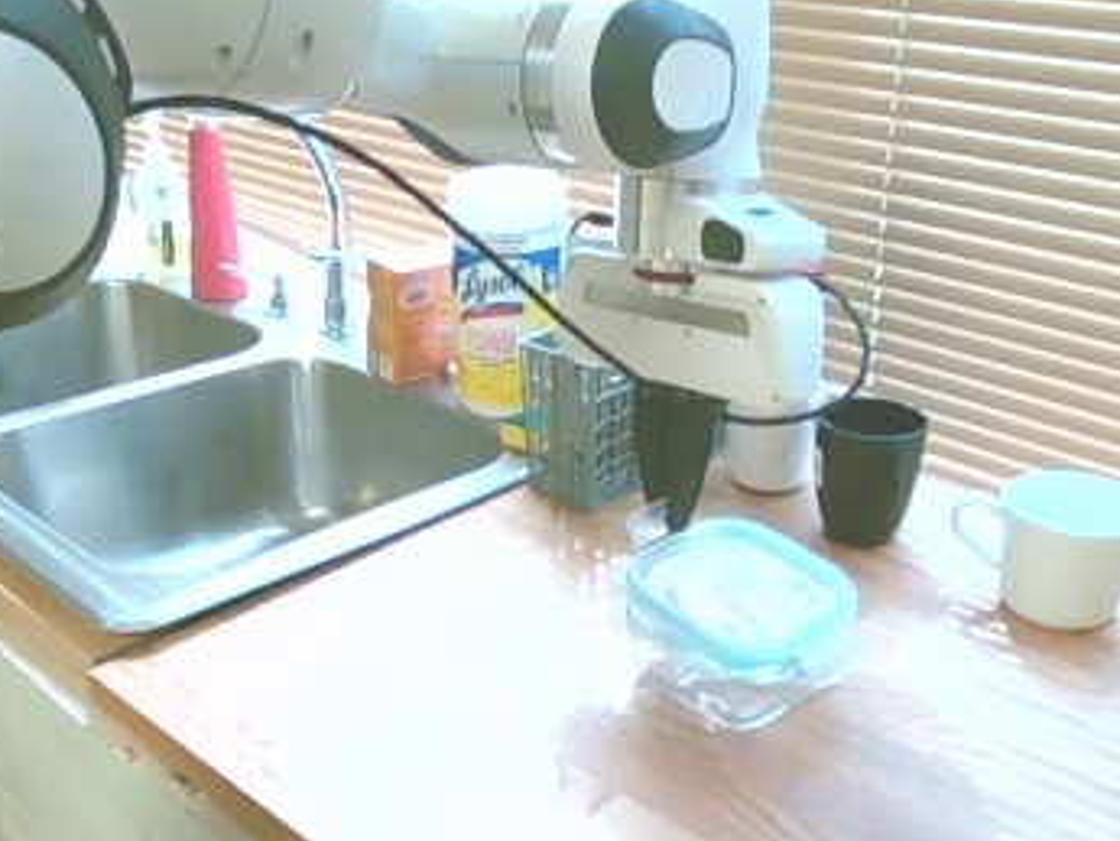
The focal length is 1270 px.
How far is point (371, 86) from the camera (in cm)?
64.2
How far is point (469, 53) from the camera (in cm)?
66.6
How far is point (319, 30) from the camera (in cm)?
46.4
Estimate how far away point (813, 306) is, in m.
0.723
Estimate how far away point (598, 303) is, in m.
0.820
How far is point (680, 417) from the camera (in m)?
0.798
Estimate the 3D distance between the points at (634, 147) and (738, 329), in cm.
13.2
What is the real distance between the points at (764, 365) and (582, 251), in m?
0.168
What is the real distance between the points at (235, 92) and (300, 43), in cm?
3.0
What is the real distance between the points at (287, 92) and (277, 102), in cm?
0.7
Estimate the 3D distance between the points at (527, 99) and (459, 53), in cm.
5.2
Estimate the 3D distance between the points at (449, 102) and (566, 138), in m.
0.076
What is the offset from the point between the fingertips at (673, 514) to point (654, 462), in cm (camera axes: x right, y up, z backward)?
-1.3, 3.3, 1.4
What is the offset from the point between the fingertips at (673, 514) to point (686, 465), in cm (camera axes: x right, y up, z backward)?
0.7, 2.9, 3.0
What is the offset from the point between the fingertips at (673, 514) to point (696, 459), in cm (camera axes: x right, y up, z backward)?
1.3, 3.4, 2.7
